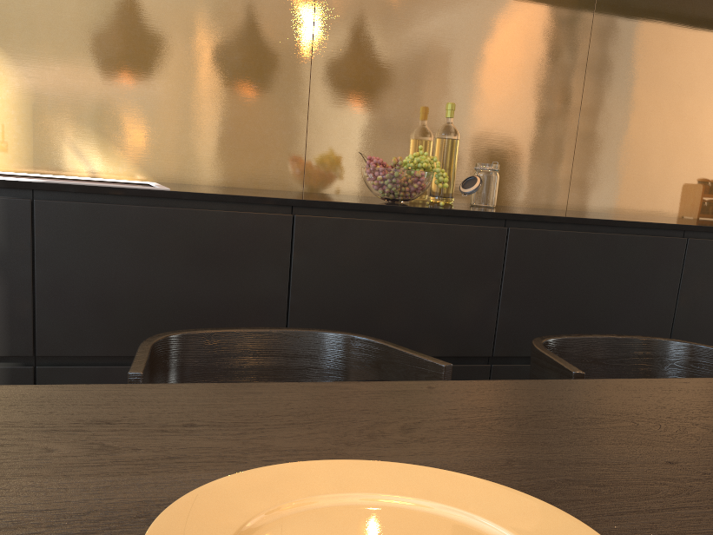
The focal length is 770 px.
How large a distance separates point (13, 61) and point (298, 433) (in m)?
2.01

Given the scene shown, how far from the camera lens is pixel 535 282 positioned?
2.27 m

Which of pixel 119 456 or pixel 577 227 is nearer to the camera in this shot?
pixel 119 456

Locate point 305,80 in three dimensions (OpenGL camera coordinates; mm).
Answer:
(-175, 629, -2684)

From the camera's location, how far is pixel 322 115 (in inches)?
107

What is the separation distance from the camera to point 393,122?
2.80 m

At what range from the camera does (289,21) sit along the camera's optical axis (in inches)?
104

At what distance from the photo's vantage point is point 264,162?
2.67 meters

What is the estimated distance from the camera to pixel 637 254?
237 centimetres

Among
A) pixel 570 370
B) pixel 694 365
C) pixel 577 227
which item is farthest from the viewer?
pixel 577 227

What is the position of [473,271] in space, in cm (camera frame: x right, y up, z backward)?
(33, -1, -220)

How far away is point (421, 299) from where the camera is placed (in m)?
2.16

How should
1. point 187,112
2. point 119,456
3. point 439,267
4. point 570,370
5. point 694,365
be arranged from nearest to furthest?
point 119,456
point 570,370
point 694,365
point 439,267
point 187,112

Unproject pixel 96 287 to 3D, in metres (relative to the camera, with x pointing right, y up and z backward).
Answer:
(-0.64, -0.05, -1.87)

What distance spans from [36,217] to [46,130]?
735 millimetres

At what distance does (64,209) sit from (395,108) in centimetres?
134

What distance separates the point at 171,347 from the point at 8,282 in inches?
28.4

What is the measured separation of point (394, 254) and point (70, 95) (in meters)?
1.16

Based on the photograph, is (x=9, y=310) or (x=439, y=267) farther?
(x=439, y=267)

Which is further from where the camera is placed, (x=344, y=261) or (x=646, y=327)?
(x=646, y=327)

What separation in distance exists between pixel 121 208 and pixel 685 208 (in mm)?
2387

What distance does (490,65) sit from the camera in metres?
2.89

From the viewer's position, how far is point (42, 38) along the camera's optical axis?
2.41 m
